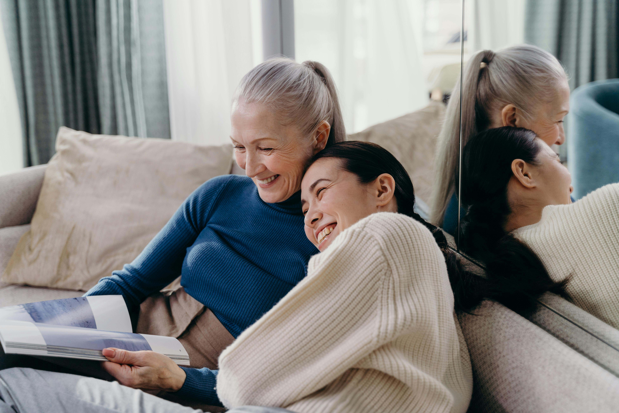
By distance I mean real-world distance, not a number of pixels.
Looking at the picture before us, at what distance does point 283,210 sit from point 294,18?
1334mm

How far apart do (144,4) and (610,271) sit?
2.57m

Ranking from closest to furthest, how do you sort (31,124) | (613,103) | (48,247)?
(613,103), (48,247), (31,124)

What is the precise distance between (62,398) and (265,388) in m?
0.36

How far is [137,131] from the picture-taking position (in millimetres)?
2721

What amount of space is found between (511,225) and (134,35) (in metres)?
2.40

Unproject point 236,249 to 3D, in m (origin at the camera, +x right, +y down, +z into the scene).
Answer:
(-0.18, 0.11, 1.17)

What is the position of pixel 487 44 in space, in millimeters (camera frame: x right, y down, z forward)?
(377, -344, 993)

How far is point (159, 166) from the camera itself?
1.76 metres

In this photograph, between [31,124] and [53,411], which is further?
[31,124]

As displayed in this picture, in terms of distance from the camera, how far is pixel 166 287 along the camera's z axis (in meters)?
1.61

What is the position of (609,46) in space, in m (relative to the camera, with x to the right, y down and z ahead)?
(0.44, -0.24, 0.69)

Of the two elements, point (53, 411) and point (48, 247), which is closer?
point (53, 411)

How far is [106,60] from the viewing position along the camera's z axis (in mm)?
2641

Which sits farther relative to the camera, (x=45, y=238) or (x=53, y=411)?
(x=45, y=238)

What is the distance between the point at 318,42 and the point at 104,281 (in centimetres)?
162

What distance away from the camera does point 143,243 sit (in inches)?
65.6

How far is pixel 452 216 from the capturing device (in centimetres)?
111

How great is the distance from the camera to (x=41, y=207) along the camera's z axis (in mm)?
1708

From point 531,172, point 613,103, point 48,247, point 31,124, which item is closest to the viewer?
point 613,103

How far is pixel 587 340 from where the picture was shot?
2.45 feet

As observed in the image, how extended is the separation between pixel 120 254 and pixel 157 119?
124cm

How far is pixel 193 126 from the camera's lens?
102 inches
